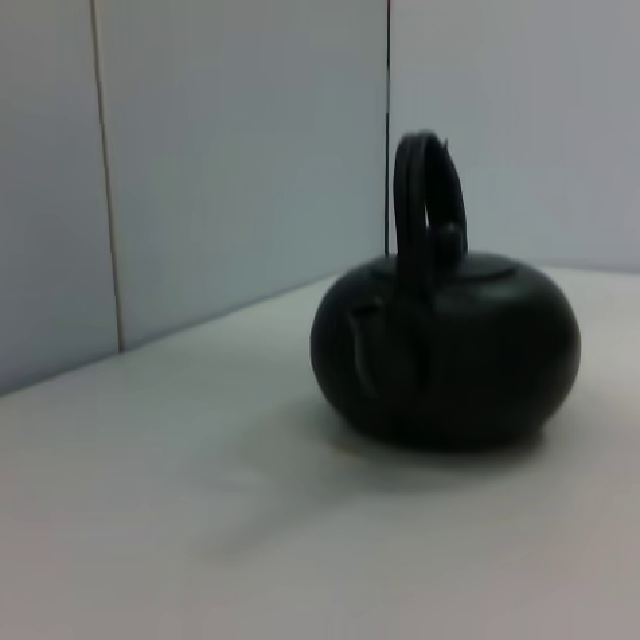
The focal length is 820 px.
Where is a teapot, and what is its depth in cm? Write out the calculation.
Location: (444, 350)
Endpoints: (361, 265), (577, 371)
Apparent span = √((577 − 361)² + (371 − 265)²) = 241 px
Actual span ≈ 11.6 cm
Distance from the camera = focal length × actual span ÷ apparent span = 820 × 11.6 ÷ 241 = 39.5 cm
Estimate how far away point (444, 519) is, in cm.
34.2
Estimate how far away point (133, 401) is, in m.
0.501
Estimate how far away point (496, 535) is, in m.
0.327
